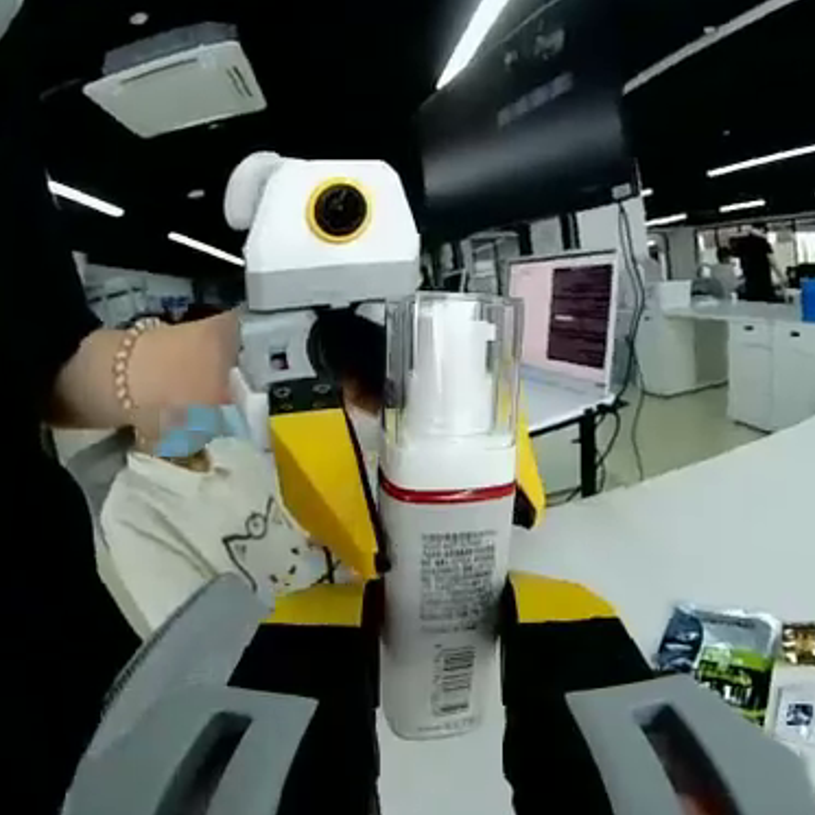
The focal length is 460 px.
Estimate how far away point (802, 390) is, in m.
2.061
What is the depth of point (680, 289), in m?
3.349
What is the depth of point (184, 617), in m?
0.231
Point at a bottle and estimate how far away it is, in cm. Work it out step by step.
Position in the image: (446, 462)
Edge pixels: (382, 514), (510, 518)
Size in the image = √((510 − 382)² + (518 − 514)²) = 128 px
Real size ≈ 2.7 cm
Distance = focal length × real size / size in the image = 460 × 2.7 / 128 = 9.7 cm
